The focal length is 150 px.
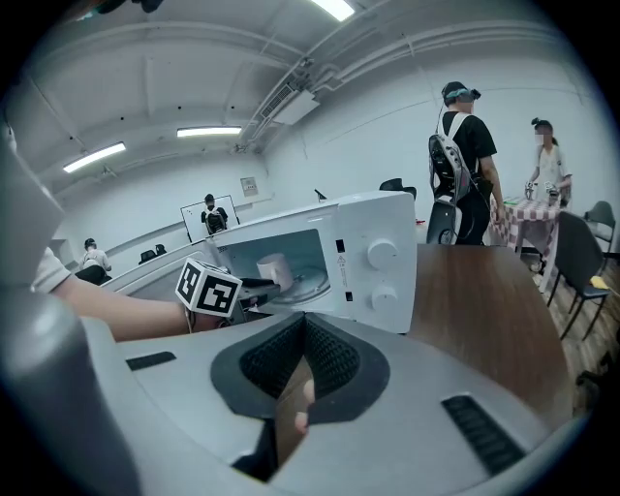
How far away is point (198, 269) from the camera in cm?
19.7

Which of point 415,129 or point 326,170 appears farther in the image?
point 326,170

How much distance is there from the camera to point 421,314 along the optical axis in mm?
241

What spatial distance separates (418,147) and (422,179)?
453 millimetres

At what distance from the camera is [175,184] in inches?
106.80

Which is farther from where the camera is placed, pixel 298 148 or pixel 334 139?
pixel 298 148

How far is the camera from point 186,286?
0.193m

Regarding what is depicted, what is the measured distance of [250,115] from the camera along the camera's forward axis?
8.162 feet

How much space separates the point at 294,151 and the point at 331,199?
59.42 inches

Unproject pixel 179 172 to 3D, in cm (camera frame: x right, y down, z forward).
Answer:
(-318.0, -175.9, 272.9)

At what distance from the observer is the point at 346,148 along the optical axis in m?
2.291

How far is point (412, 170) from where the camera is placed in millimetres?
1711

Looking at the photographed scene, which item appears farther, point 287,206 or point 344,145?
point 287,206

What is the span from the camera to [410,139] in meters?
1.538

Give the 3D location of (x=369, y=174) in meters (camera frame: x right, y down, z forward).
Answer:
(1.023, -1.146, 2.200)

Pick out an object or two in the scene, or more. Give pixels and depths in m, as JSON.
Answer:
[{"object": "microwave", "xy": [373, 261], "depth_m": 0.172}, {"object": "cup", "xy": [273, 269], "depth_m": 0.361}]

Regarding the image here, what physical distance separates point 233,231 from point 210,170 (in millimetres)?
4214

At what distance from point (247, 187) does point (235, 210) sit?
0.768 metres
